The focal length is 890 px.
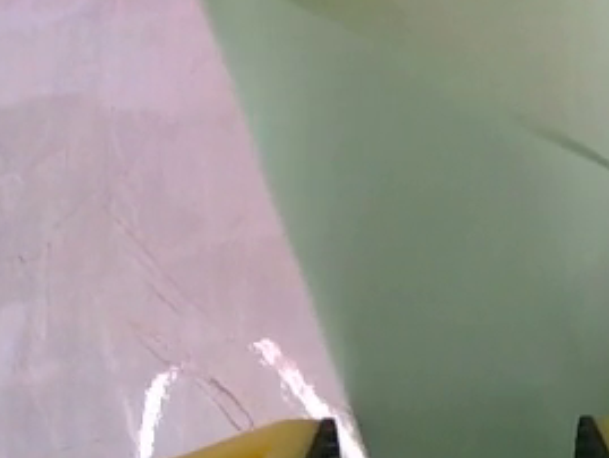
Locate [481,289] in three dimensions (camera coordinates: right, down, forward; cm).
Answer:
(2.3, 0.8, 11.4)

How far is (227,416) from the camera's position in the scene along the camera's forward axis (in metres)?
0.159

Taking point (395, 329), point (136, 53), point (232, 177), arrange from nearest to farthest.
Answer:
point (395, 329) → point (232, 177) → point (136, 53)

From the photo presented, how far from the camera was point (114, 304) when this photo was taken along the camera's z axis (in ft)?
0.613

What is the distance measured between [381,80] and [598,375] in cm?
5.0

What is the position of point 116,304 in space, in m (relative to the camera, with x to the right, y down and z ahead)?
(-0.036, 0.014, 0.186)

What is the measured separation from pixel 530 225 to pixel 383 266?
0.086 feet

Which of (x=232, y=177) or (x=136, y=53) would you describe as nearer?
(x=232, y=177)

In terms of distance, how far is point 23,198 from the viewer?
8.49 inches

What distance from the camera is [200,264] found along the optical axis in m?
0.163

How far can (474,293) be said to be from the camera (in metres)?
0.115

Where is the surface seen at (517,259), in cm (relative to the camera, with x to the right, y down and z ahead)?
(2.6, 0.4, 10.9)

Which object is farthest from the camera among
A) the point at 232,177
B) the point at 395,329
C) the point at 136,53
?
the point at 136,53

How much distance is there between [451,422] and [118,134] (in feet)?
0.309

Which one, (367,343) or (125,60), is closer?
(367,343)

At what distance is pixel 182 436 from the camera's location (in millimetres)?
171

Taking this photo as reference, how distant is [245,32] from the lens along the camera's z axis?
148mm

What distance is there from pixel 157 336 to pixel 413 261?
0.226 feet

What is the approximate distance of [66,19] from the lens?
196mm

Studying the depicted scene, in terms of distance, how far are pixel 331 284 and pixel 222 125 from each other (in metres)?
0.037

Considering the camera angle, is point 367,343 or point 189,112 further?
point 189,112

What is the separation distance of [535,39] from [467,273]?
32 mm

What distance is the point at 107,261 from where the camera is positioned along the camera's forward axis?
0.616 feet
